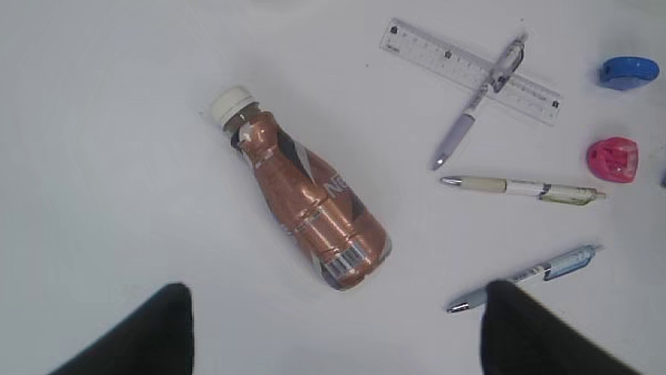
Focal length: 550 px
* **distance camera to the grey pen at column 510, row 60 (cm):** 47.2
